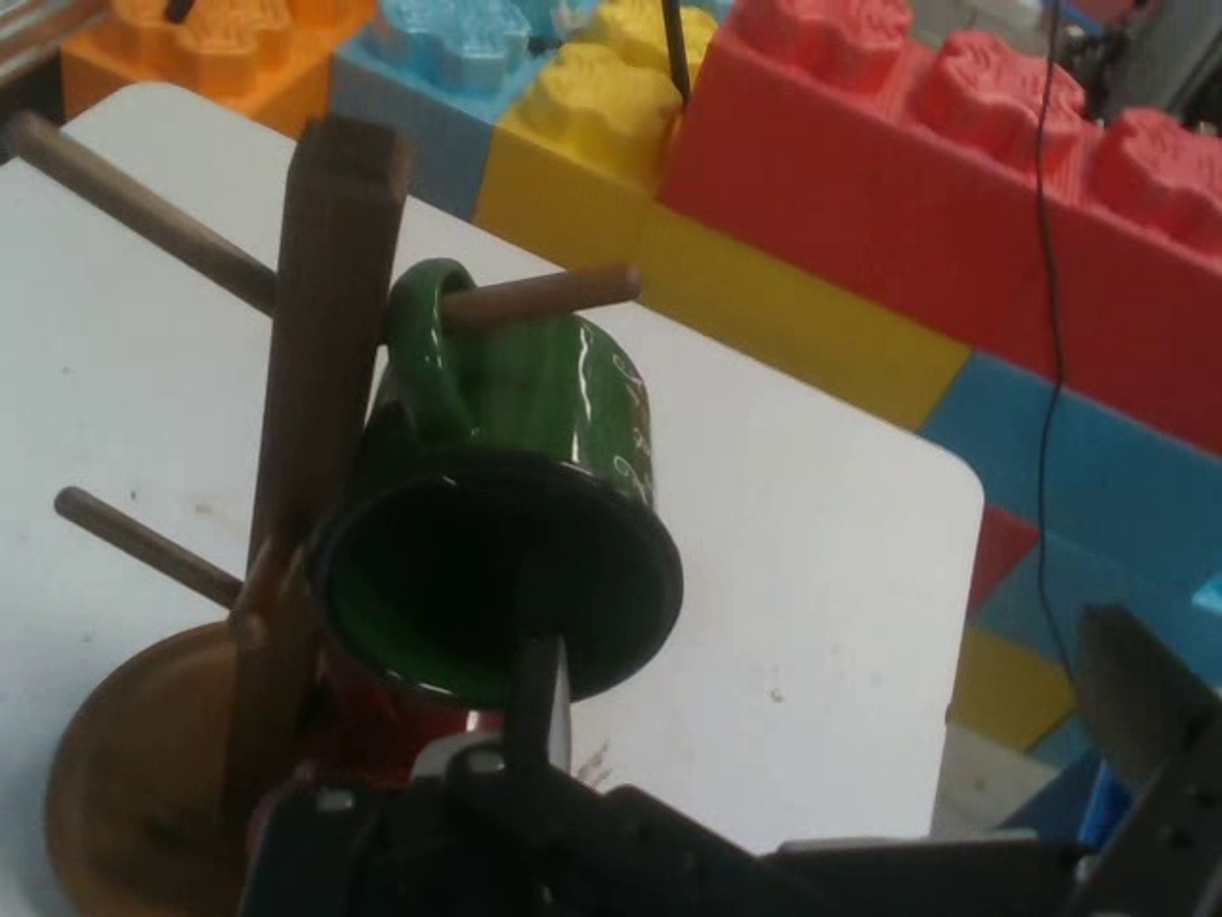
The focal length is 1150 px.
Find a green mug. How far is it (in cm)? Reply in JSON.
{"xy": [499, 524], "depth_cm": 33.4}
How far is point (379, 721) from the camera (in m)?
0.350
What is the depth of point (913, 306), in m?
0.957
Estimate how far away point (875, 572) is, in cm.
63.4
